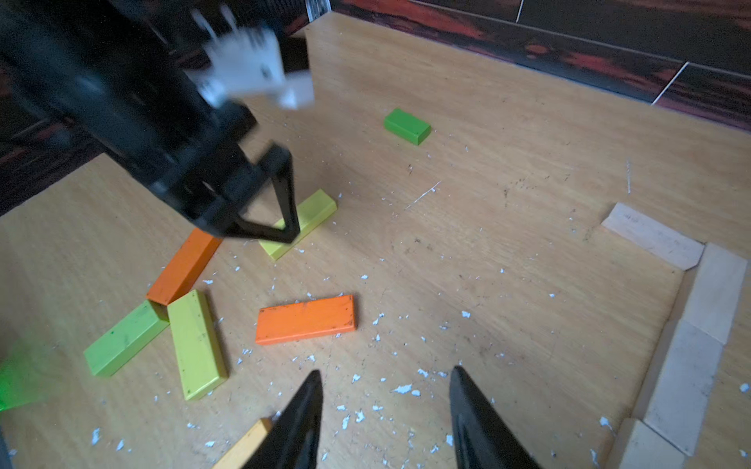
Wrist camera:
**Give me the depth of the orange block. (in centimetres)**
About 23.9 centimetres

**What is the length of the orange block at its widest or tallest, whichever is longer? (in centimetres)**
About 9.1 centimetres

